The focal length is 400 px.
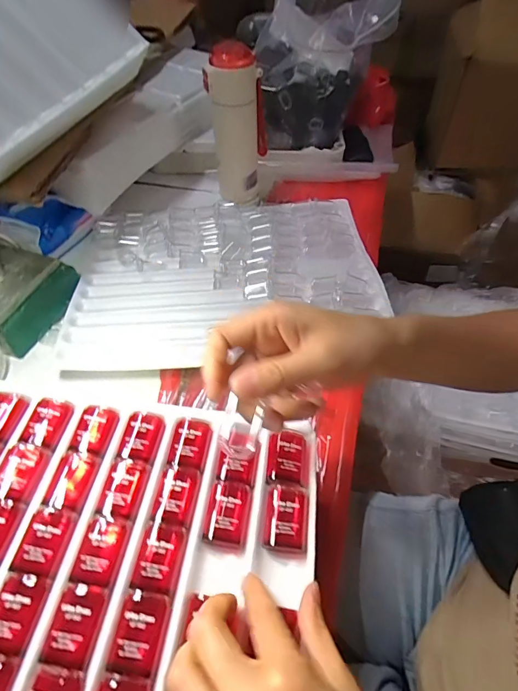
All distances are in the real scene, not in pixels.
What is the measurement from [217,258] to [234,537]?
0.38 meters

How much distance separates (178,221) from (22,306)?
0.25m

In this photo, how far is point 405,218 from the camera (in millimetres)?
1243

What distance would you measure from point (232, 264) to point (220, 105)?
0.750 feet

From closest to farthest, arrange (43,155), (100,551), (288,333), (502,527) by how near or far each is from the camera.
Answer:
(288,333) < (100,551) < (502,527) < (43,155)

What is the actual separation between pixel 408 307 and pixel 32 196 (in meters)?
0.64

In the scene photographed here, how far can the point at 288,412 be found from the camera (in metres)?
0.24

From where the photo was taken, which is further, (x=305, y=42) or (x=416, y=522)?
(x=305, y=42)

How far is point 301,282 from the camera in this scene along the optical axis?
509 mm

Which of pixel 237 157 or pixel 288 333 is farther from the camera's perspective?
pixel 237 157

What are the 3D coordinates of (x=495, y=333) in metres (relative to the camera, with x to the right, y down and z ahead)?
(0.187, -0.009, 0.313)

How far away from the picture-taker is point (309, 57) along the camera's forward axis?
61.0 cm

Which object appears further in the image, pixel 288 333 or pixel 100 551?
pixel 100 551

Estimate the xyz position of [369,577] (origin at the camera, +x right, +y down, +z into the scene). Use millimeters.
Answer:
(106, 223, 380)

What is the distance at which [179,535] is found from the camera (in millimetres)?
281

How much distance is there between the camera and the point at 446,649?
0.30 m

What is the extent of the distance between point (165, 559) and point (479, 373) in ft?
0.92

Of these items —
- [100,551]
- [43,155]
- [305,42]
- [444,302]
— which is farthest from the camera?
[444,302]

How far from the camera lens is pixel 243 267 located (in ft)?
1.74

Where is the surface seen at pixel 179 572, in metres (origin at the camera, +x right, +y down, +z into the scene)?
(-0.054, 0.155, 0.270)

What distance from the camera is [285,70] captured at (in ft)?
2.08

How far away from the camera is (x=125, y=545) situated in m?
0.28

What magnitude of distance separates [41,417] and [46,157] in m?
0.32
